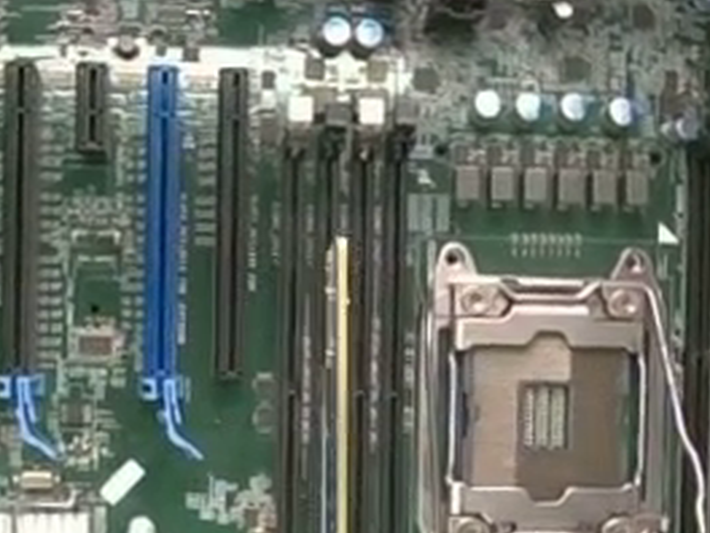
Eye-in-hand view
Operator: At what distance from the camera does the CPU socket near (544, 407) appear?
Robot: Roughly 32.3 cm.
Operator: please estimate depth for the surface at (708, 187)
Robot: It's 33.7 cm away.
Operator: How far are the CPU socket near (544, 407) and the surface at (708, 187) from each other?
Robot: It comes to 8.5 cm.
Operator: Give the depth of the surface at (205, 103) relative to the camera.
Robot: It's 31.7 cm away.
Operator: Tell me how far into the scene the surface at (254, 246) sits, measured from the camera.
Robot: 31.6 cm or so.
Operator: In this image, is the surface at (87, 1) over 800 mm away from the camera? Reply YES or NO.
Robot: NO
